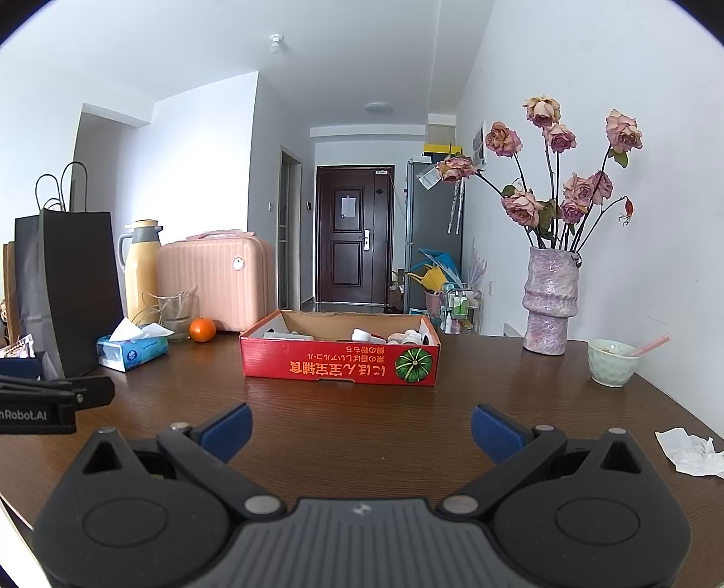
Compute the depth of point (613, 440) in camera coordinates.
68 millimetres

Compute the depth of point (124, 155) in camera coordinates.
2800 millimetres

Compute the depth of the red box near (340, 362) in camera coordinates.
532 millimetres

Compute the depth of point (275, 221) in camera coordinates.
3559 millimetres

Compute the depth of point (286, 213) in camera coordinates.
4174 millimetres

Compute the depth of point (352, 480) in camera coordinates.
311 millimetres

